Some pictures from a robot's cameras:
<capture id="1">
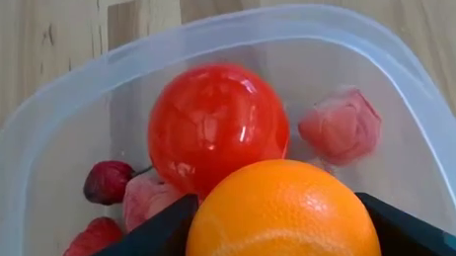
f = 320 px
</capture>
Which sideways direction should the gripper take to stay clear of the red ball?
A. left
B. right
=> B. right
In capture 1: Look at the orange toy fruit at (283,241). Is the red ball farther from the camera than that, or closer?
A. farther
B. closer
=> A. farther
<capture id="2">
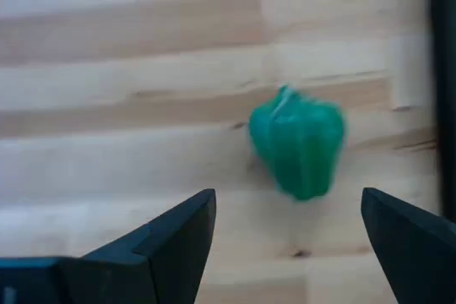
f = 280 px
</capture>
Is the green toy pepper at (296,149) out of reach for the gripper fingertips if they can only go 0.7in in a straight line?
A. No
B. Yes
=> B. Yes
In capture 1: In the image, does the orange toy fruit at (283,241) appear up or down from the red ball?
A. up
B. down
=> B. down
